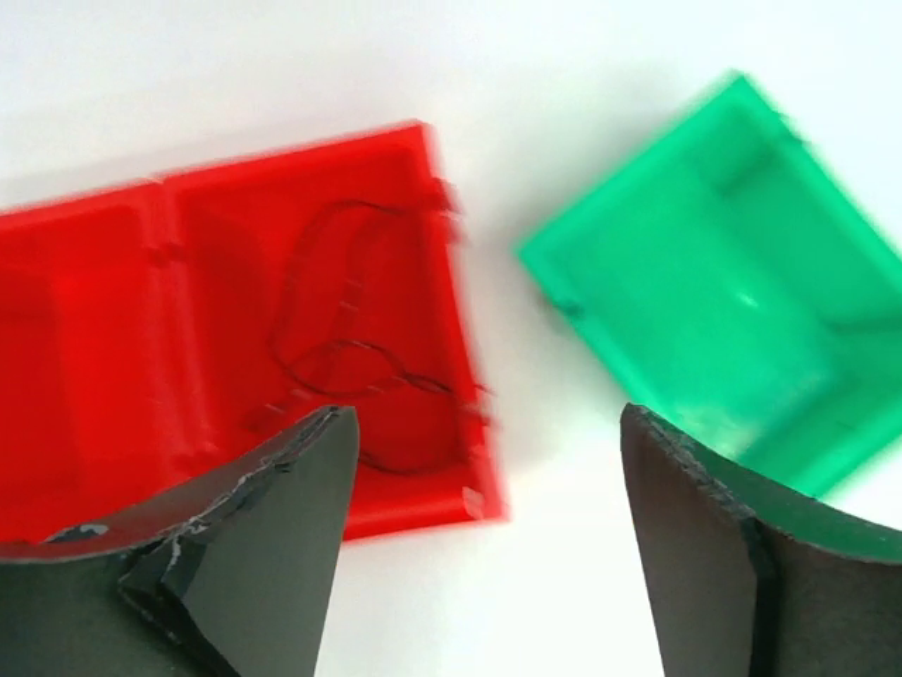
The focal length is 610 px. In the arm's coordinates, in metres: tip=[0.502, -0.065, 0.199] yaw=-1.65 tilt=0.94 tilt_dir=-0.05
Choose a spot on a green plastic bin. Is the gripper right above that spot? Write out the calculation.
Green plastic bin: at (751, 310)
Spot straight below the gripper: (509, 401)
Error right in the image ≈ 0.126 m
Error up in the image ≈ 0.046 m
Image right, in the arm's axes = (cos(yaw), sin(yaw)) = (cos(-1.65), sin(-1.65)) = (-0.079, -0.997)
Image up, in the arm's axes = (-sin(yaw), cos(yaw)) = (0.997, -0.079)
Move = error right · image right + error up · image up = 0.126 · (-0.079, -0.997) + 0.046 · (0.997, -0.079) = (0.036, -0.129) m
New position = tip + move = (0.502, -0.065) + (0.036, -0.129) = (0.538, -0.194) m
Distance to move = √(0.036² + (-0.129)²) = 0.134 m
Lined up (within 0.02 m)? 0.134 ≥ 0.02, so no
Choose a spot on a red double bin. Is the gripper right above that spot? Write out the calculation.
Red double bin: at (292, 318)
Spot straight below the gripper: (509, 401)
Error right in the image ≈ -0.116 m
Error up in the image ≈ 0.045 m
Image right, in the arm's axes = (cos(yaw), sin(yaw)) = (cos(-1.65), sin(-1.65)) = (-0.079, -0.997)
Image up, in the arm's axes = (-sin(yaw), cos(yaw)) = (0.997, -0.079)
Move = error right · image right + error up · image up = -0.116 · (-0.079, -0.997) + 0.045 · (0.997, -0.079) = (0.054, 0.112) m
New position = tip + move = (0.502, -0.065) + (0.054, 0.112) = (0.556, 0.047) m
Distance to move = √(0.054² + 0.112²) = 0.124 m
Lined up (within 0.02 m)? 0.124 ≥ 0.02, so no
